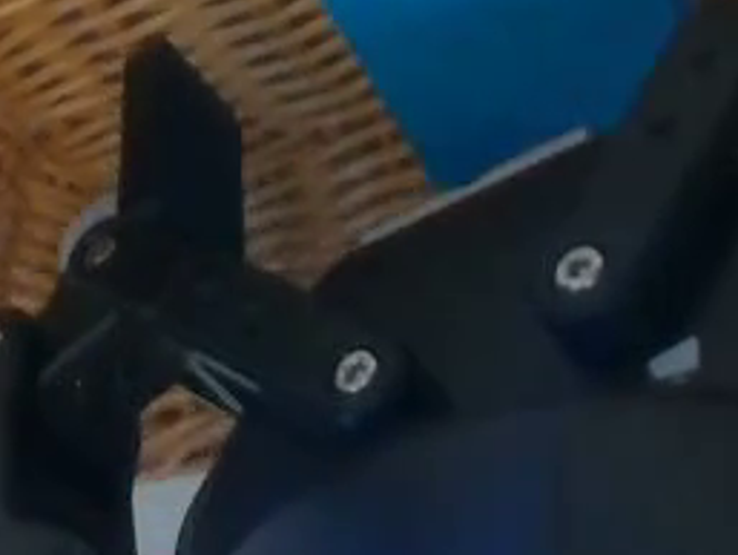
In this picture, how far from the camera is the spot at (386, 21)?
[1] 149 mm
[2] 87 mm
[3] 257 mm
[3]
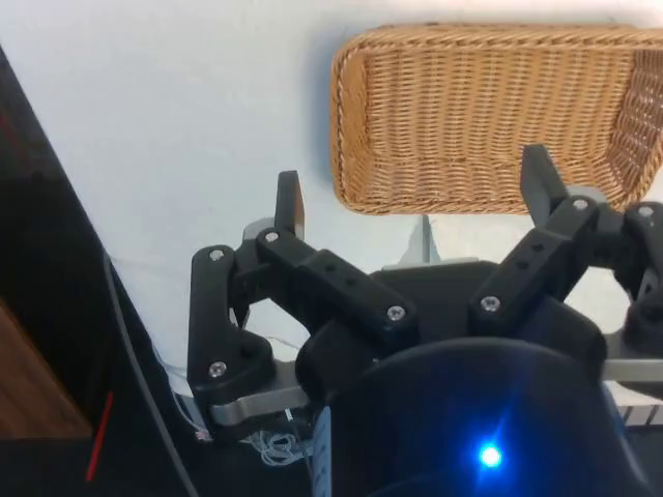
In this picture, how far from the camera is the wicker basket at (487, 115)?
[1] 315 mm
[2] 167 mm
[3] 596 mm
[3]
